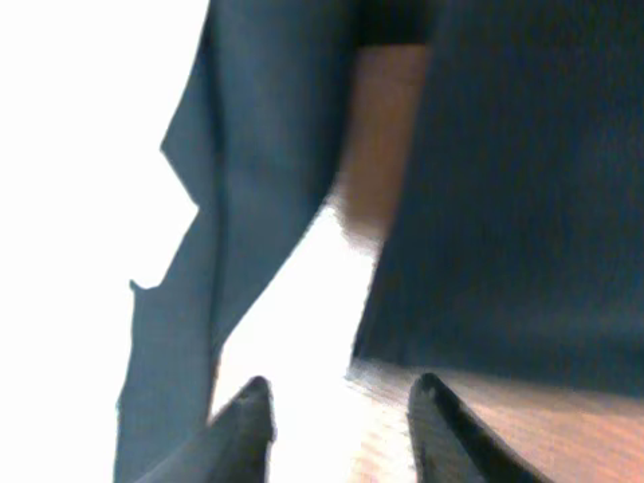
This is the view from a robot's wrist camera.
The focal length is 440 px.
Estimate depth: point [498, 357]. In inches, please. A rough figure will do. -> 6
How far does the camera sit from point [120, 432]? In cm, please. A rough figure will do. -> 16
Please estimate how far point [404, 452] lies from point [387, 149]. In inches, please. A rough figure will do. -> 4
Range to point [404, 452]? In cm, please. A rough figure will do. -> 16
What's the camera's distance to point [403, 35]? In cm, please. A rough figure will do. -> 12
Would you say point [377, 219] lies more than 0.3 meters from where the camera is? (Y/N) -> N
